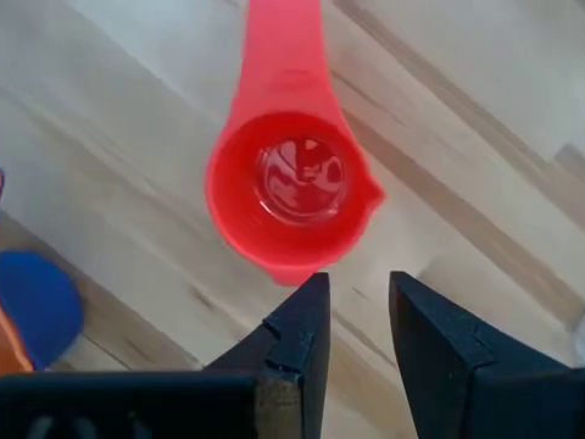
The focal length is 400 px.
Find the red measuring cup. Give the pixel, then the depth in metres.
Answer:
(288, 194), 0.220 metres

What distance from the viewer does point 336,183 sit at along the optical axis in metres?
0.211

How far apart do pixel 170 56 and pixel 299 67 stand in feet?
0.298

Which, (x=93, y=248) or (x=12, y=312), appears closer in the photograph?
(x=12, y=312)

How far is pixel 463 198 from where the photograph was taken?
0.207 meters

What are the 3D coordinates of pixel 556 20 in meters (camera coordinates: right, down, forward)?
(0.124, -0.094, 0.175)

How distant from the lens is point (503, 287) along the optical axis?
216 mm

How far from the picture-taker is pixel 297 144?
0.209m

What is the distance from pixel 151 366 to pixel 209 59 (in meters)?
0.206

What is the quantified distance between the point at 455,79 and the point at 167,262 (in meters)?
0.197

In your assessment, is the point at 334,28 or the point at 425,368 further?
the point at 334,28

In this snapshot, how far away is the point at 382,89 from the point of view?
0.200 m

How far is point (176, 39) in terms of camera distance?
0.215 meters

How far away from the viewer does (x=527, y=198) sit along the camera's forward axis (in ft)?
0.657

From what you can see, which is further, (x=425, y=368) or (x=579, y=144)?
(x=579, y=144)

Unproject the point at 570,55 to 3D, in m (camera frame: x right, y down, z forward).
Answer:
(0.133, -0.079, 0.178)

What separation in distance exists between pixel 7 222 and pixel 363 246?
0.754 feet

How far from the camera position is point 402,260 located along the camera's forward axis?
224 millimetres
